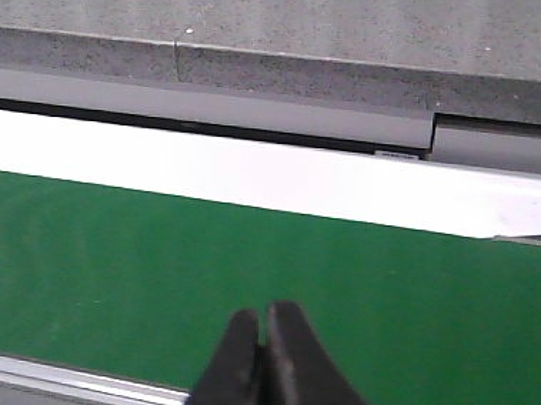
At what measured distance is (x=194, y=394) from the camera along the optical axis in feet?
0.28

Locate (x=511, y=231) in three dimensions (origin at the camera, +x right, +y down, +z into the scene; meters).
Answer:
(0.183, 0.022, 0.540)

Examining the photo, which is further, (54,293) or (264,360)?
(54,293)

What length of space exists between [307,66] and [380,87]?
0.06m

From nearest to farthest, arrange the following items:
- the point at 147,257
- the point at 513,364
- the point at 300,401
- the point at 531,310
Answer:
the point at 300,401
the point at 513,364
the point at 531,310
the point at 147,257

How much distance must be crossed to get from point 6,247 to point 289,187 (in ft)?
0.79

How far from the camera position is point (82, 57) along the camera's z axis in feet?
2.04

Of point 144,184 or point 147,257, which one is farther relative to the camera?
point 144,184

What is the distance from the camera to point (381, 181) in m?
0.59

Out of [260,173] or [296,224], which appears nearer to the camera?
[296,224]

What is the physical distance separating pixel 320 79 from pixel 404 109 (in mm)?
74

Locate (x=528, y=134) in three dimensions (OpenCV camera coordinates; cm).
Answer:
(21.3, -5.6, 58.4)

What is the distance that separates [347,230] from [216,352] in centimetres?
34.4

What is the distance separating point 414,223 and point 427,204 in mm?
27

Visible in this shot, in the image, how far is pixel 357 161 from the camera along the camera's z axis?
2.015 feet

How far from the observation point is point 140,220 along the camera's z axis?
1.462 feet

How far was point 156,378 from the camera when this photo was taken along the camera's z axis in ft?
1.15

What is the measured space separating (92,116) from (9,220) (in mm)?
244

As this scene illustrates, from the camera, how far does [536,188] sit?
580mm

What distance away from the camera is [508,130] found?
1.923 feet

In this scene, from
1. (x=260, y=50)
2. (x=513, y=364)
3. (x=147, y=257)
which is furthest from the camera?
(x=260, y=50)

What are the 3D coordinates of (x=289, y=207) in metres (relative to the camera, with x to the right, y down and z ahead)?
(0.015, 0.004, 0.566)

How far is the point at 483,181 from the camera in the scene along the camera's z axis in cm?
59.0
